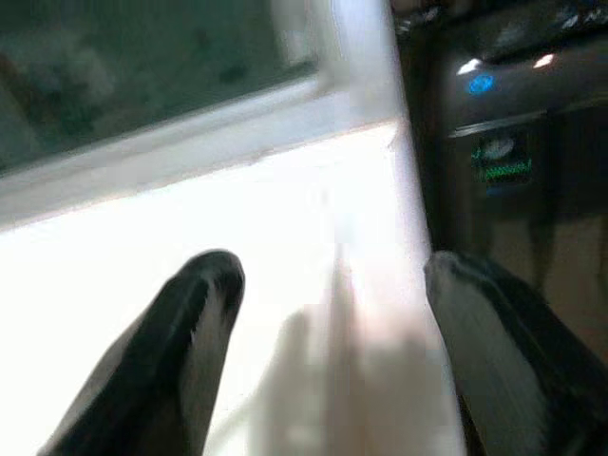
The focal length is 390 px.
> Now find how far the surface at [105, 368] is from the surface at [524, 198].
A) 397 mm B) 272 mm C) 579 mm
A
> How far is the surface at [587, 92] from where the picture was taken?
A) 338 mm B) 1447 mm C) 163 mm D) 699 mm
A
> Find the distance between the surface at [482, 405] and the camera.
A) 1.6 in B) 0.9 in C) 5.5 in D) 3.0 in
D
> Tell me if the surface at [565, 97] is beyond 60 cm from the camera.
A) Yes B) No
B
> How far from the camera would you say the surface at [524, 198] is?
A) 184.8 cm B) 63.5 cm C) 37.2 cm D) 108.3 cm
C
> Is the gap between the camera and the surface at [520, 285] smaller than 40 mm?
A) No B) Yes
A
